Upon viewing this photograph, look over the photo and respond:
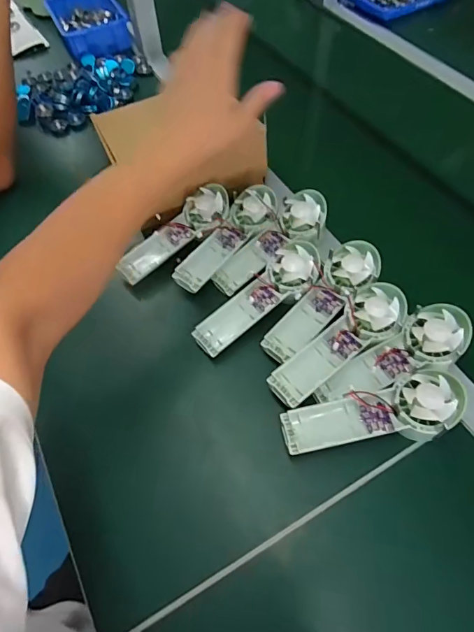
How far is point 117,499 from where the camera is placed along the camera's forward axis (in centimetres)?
41.6

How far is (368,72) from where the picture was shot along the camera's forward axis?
1008mm

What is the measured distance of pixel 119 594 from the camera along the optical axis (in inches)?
14.65

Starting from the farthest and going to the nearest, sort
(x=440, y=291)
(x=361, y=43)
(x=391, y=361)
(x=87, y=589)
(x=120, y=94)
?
(x=361, y=43), (x=120, y=94), (x=440, y=291), (x=391, y=361), (x=87, y=589)

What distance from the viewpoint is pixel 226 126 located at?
41.5 cm

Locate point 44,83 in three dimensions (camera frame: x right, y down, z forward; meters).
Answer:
(-0.381, -0.459, 0.815)

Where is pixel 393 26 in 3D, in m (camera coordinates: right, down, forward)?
(0.349, -0.647, 0.922)

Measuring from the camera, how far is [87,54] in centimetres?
85.0

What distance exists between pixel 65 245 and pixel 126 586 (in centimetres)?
30.9

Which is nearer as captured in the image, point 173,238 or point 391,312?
point 391,312

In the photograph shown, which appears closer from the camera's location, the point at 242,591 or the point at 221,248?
the point at 242,591

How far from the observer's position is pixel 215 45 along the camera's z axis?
0.40 metres

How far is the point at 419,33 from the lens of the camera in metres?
0.91

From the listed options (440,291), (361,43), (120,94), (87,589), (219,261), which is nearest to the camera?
(87,589)

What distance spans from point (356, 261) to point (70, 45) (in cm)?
77.1

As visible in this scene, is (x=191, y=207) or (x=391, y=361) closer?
(x=391, y=361)

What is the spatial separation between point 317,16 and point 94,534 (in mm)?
1168

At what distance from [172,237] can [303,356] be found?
0.24m

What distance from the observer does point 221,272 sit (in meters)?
0.53

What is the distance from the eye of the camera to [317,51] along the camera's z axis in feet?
3.48

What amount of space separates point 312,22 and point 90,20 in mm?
527

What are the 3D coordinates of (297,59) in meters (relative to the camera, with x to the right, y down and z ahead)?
(0.163, -0.691, 1.111)

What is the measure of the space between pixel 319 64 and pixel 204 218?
796mm
